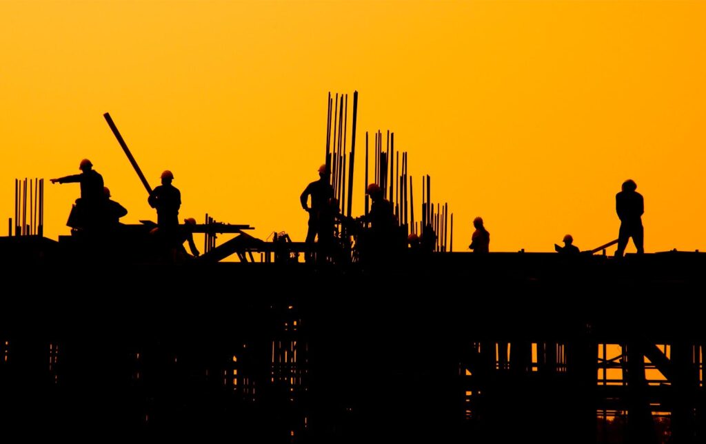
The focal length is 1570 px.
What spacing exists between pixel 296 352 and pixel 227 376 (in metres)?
1.88

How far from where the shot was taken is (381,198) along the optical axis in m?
24.8

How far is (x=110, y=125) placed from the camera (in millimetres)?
26859

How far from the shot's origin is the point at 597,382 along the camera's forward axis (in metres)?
25.5

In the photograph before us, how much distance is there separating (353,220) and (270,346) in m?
3.71

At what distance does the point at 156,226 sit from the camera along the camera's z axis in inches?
1024

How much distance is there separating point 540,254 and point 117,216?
22.6ft

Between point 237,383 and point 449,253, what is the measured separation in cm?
595

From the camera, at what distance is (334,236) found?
1064 inches

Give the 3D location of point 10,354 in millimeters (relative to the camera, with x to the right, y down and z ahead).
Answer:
(-5432, 2106, 24922)

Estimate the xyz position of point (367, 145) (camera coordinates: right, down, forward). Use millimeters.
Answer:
(289, -1571, 32094)

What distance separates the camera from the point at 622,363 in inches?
1209

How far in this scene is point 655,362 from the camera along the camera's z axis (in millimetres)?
22203

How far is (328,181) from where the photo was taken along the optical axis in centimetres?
2720

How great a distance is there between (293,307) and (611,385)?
531cm

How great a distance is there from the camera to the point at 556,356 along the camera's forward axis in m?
30.7

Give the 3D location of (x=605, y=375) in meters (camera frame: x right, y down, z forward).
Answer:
(4.95, 3.00, 30.73)
